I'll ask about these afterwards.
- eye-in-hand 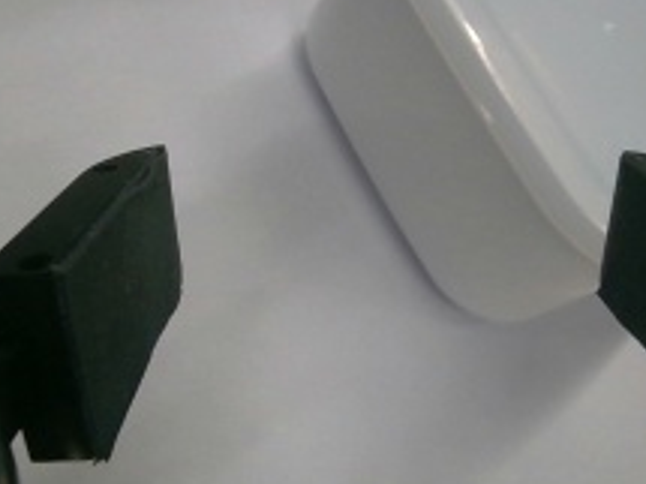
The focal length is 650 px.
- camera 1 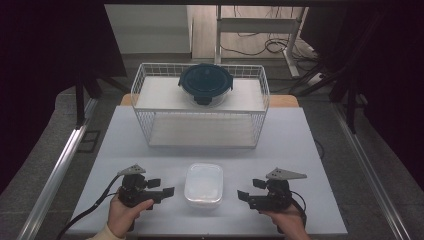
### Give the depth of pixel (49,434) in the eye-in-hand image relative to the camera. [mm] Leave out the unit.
75

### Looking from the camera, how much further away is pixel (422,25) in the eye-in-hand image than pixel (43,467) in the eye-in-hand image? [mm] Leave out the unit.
21

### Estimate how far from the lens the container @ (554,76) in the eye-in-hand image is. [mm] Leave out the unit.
149

